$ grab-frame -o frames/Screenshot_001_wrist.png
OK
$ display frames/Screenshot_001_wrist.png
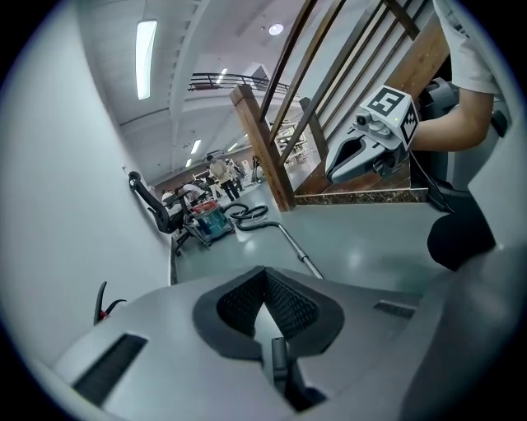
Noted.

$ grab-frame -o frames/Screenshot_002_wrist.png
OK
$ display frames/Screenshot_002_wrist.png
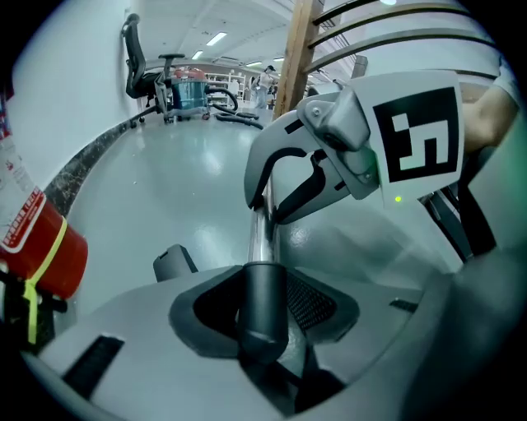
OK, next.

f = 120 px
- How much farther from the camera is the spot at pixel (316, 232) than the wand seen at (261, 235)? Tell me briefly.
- 0.10 meters more distance.
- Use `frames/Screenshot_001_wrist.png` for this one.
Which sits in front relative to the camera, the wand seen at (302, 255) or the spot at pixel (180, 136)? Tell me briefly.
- Should be the wand seen at (302, 255).
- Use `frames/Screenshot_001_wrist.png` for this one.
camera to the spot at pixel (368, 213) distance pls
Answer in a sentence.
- I'd say 0.72 meters.
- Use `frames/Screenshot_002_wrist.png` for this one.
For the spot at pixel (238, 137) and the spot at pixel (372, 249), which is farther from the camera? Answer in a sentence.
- The spot at pixel (238, 137) is deeper.
